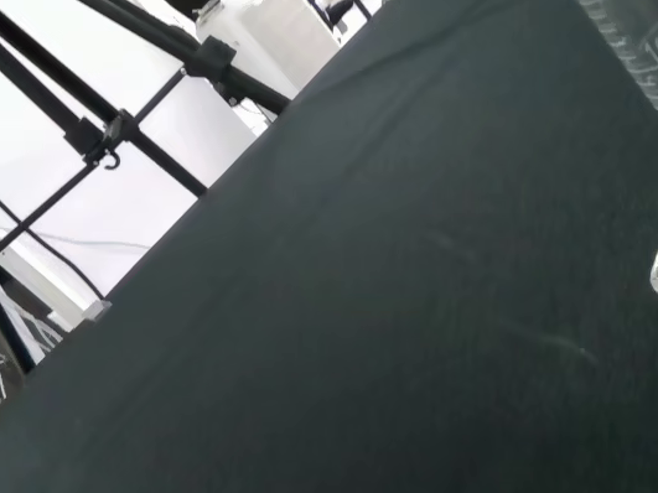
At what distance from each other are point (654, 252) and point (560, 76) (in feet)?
0.494

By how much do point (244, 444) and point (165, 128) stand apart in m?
2.961

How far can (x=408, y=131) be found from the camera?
413 mm

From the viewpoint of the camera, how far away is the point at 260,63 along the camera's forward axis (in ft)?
9.002

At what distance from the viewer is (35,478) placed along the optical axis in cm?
39.8

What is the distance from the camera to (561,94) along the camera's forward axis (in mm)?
314

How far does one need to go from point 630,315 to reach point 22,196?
7.975ft

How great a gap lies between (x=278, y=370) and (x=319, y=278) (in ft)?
0.190

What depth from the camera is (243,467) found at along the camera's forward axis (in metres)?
0.262

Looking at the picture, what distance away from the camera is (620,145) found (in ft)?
0.829

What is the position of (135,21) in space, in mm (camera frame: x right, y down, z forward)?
(-182, -212, 723)

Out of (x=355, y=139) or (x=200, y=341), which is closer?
(x=200, y=341)

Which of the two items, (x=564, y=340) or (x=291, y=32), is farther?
(x=291, y=32)

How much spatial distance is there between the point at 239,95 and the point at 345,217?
0.411 m

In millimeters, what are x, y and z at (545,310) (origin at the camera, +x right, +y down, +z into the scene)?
(61, 18, 213)

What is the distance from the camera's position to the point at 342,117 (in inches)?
21.12

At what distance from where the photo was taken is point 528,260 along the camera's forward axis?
0.237 m

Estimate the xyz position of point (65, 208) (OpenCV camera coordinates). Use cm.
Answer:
(-82.6, -11.9, 240.4)

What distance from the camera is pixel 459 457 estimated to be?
192mm

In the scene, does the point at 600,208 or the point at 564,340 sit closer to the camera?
the point at 564,340

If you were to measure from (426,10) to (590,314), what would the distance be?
46.1 centimetres

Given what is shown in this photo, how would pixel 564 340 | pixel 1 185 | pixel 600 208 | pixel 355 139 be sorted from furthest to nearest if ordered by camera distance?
pixel 1 185
pixel 355 139
pixel 600 208
pixel 564 340

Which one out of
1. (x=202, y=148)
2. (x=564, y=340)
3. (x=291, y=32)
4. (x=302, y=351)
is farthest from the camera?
(x=202, y=148)
